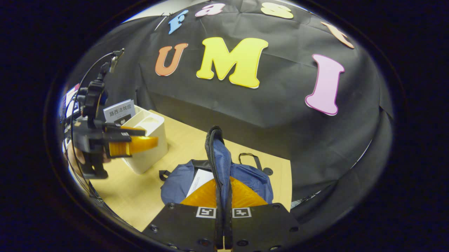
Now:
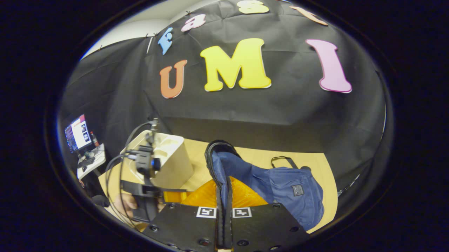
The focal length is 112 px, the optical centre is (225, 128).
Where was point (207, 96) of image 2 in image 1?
[196, 82]
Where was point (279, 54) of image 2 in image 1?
[278, 60]
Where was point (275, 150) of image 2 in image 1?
[245, 146]
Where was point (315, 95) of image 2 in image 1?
[297, 108]
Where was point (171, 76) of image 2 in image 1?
[168, 56]
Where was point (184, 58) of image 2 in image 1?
[186, 41]
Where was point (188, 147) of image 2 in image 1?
[167, 127]
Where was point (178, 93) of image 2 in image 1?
[170, 72]
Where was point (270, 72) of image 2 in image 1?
[262, 75]
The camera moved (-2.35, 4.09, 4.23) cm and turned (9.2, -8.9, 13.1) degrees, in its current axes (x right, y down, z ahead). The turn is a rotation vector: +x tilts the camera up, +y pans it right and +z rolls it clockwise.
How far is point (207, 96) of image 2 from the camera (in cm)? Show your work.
In image 1: (196, 82)
Lens distortion: too large to triangulate
Estimated depth ≈ 63.3 cm
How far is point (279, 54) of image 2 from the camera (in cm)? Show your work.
In image 1: (278, 60)
Lens distortion: too large to triangulate
Estimated depth ≈ 36.6 cm
